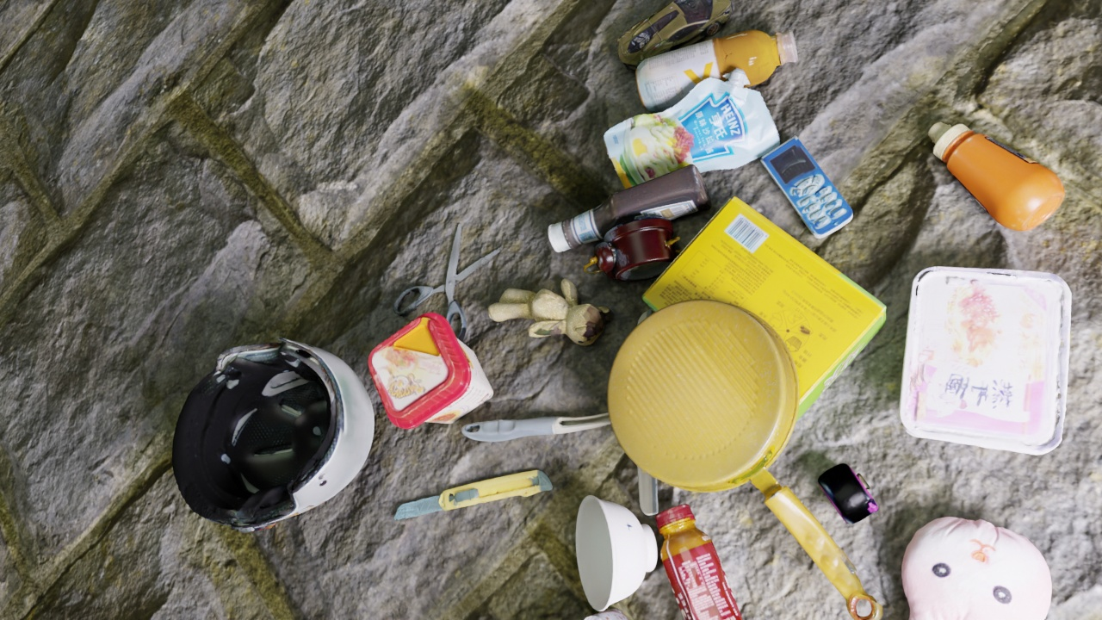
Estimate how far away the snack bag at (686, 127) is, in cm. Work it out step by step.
Edges: (617, 175), (765, 101)
True span: about 19.8 cm
Span in the image = sqrt((765 - 617)^2 + (175 - 101)^2) = 165 px
Focal length: about 790 px
Distance from the camera = focal length * true span / span in the image = 790 * 19.8 / 165 = 94.8 cm
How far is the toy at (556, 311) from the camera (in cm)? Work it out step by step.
Edges: (488, 306), (604, 326)
True span: about 14.5 cm
Span in the image = sqrt((604 - 488)^2 + (326 - 306)^2) = 118 px
Distance from the camera = focal length * true span / span in the image = 790 * 14.5 / 118 = 97.1 cm
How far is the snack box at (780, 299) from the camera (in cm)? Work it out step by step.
Edges: (685, 246), (848, 365)
True span: about 22.0 cm
Span in the image = sqrt((848 - 685)^2 + (365 - 246)^2) = 202 px
Distance from the camera = focal length * true span / span in the image = 790 * 22.0 / 202 = 86.0 cm
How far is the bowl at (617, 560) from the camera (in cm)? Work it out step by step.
Edges: (596, 497), (596, 611)
True span: about 12.2 cm
Span in the image = 611 - 497 = 114 px
Distance from the camera = focal length * true span / span in the image = 790 * 12.2 / 114 = 84.5 cm
